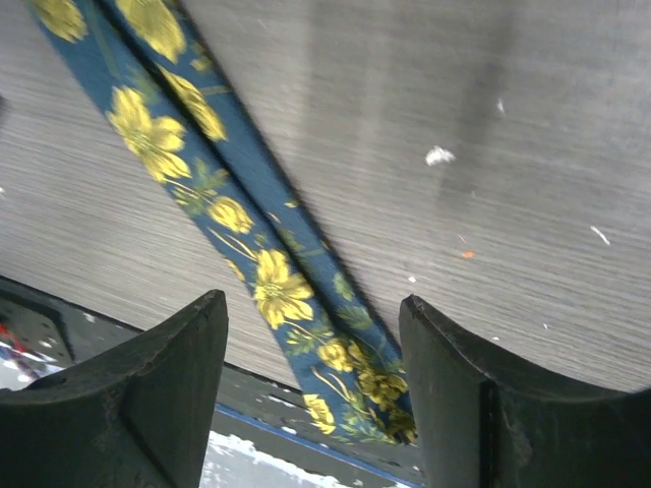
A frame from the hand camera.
Prompt: Depth to the point at (76, 84), please. Tell me briefly.
Response: 20.4 cm.

Prompt: Looking at this photo, is the point at (315, 49) or the point at (209, 138) farther from where the picture was taken? Answer in a sentence.
Response: The point at (209, 138) sits farther back.

Prompt: Compute the depth of the point at (329, 52) in camera coordinates. Tell me briefly.
Response: Depth: 15.5 cm.

Prompt: which of the point at (113, 387) and the point at (201, 195) does the camera see from farther away
Tell me briefly.
Response: The point at (201, 195), by depth.

Prompt: Tell me the distance from the camera to the point at (33, 31). Tell me briefly.
Response: 19.4 cm.

